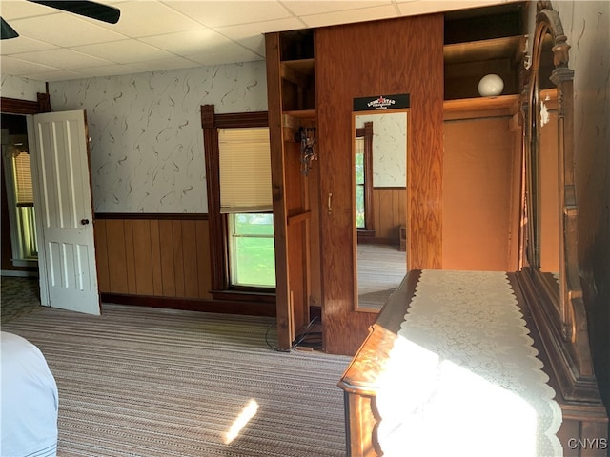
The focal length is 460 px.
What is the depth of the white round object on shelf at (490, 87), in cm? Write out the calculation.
Opposite edges: (477, 85), (504, 85)
Actual size: about 18.0 cm
Size in the image = 504 - 477 = 27 px
Depth = focal length * actual size / size in the image = 460 * 18.0 / 27 = 306.7 cm
